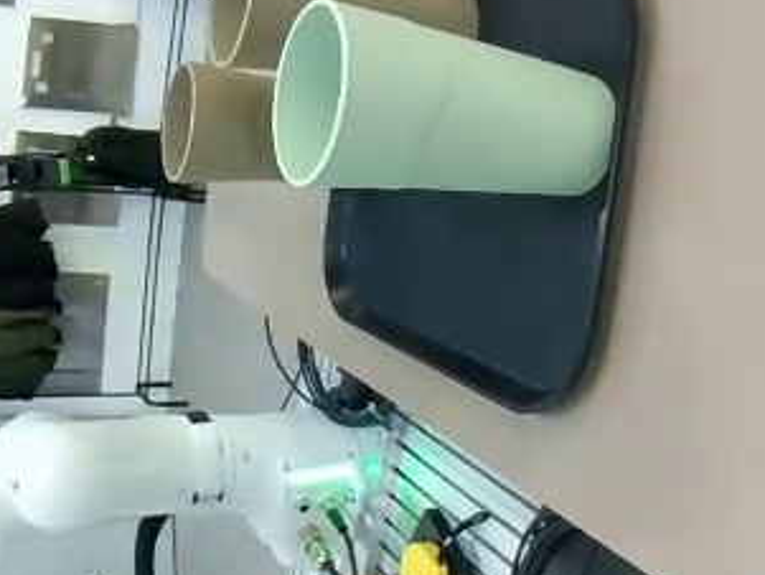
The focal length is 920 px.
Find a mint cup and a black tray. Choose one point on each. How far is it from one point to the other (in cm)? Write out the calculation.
Mint cup: pixel (392, 103), depth ≈ 38.2 cm
Black tray: pixel (481, 286), depth ≈ 56.5 cm
Difference across the image ≈ 9.2 cm
Depth difference = 56.5 - 38.2 = 18.3 cm
Total distance = √(difference across the image² + depth difference²) = √(9.2² + 18.3²) = 20.5 cm
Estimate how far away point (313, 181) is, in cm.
40.4
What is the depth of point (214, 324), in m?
4.044
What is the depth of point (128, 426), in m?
0.936
